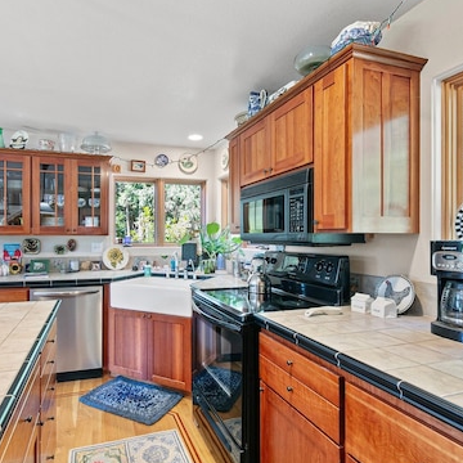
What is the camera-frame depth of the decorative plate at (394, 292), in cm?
160.4
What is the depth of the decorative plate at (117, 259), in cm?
353.5
